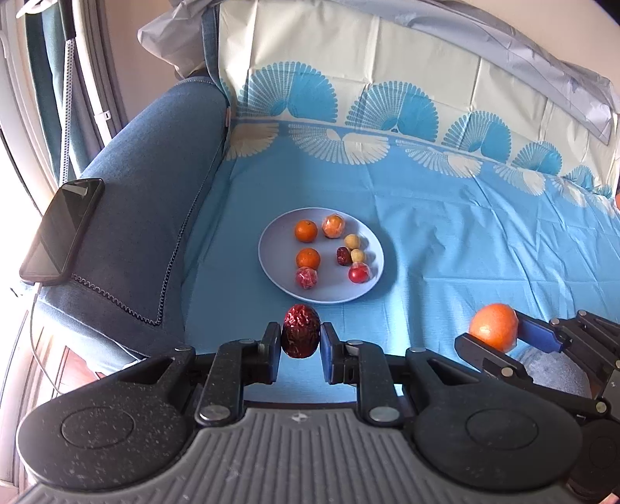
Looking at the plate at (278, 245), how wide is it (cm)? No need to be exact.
19
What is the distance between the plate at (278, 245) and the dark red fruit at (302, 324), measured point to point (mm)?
310
